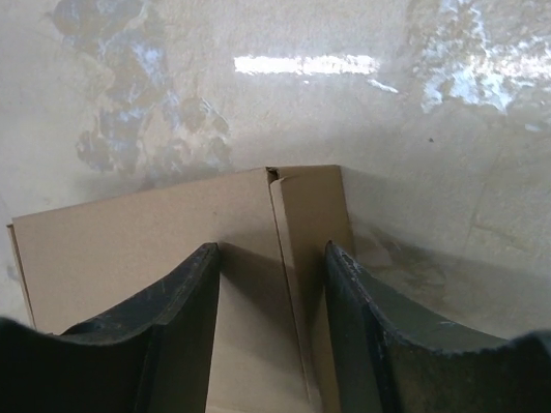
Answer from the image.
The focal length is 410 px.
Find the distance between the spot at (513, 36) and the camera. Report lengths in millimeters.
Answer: ~133 mm
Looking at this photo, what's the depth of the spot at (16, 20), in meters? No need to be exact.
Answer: ~0.28 m
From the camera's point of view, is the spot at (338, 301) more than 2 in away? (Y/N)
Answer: Y
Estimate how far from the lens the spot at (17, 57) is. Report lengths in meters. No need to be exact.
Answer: ~0.29 m
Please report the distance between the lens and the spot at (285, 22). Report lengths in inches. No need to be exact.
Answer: ~7 in
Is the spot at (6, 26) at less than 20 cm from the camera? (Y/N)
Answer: N
